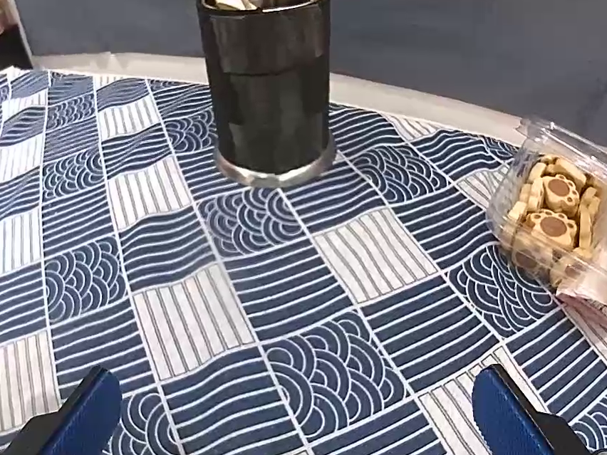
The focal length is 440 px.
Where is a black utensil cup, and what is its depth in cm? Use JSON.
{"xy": [266, 58], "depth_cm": 29.7}
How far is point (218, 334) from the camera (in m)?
0.290
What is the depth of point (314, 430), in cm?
24.5
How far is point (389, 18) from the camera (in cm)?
41.7
